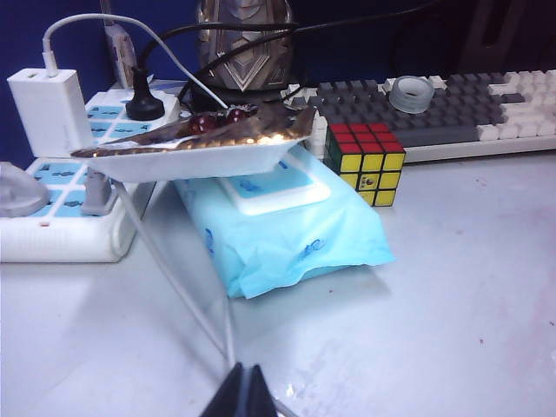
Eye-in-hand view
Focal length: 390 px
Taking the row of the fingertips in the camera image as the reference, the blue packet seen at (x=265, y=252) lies above it.
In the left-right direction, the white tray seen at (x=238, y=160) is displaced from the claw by 1.8 centimetres to the left.
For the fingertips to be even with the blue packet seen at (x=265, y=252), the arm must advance 13.2 centimetres.
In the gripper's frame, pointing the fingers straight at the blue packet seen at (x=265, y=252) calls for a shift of 0.4 centimetres to the left and 5.9 centimetres down.
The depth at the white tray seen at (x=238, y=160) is 21.7 centimetres.
